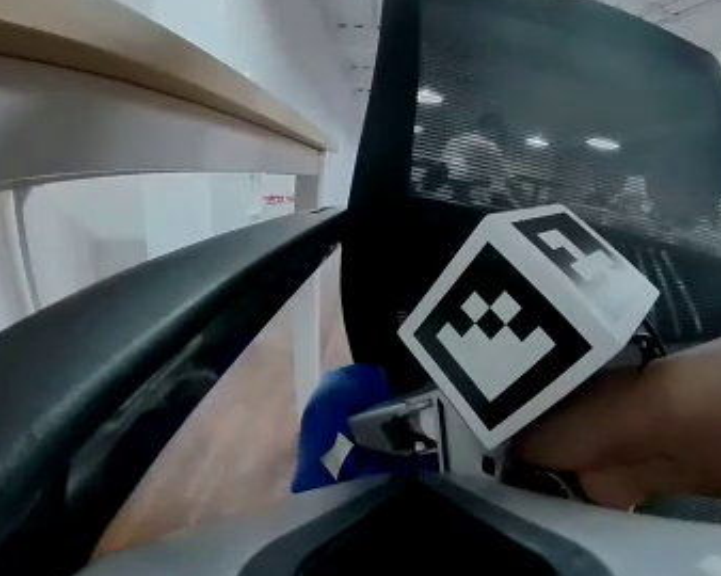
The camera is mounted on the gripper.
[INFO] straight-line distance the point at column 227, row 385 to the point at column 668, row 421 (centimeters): 126.2
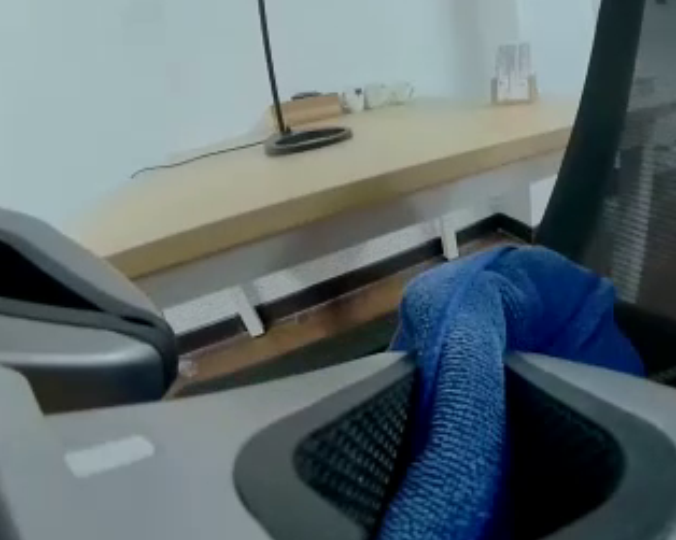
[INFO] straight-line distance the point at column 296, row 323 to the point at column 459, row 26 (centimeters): 148.2
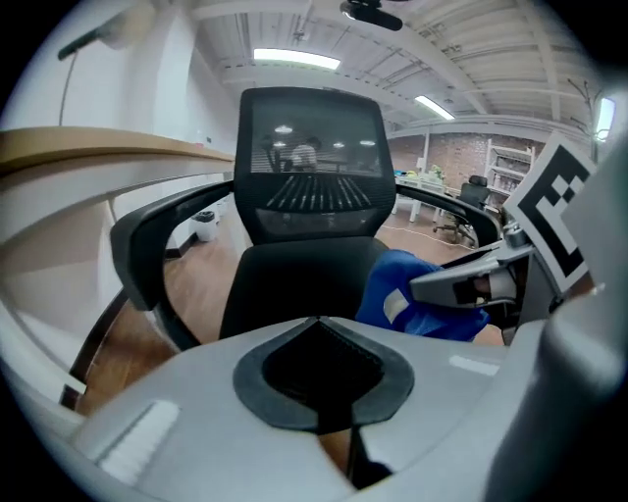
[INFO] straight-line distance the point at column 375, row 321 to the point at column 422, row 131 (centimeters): 551.3
